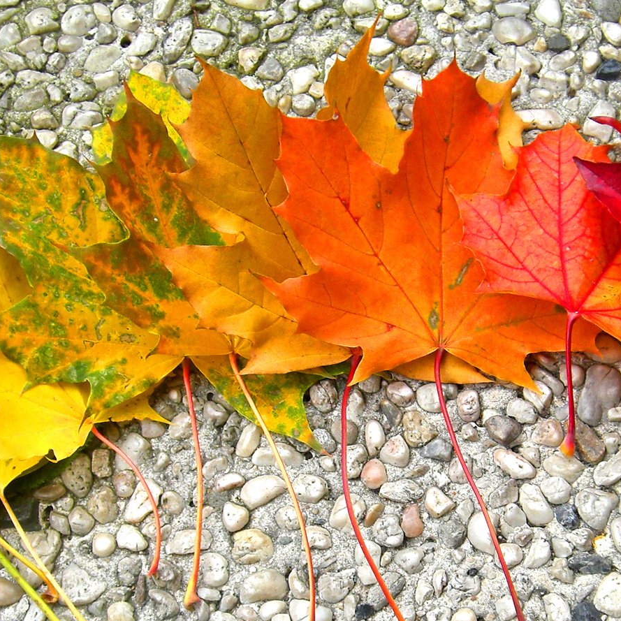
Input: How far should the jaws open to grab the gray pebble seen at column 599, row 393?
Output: 0.5 in.
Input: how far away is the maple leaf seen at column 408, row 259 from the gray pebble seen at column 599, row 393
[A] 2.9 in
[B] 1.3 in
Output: A
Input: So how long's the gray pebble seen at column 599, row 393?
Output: 0.8 in.
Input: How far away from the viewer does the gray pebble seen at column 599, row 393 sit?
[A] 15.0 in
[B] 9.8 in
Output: A
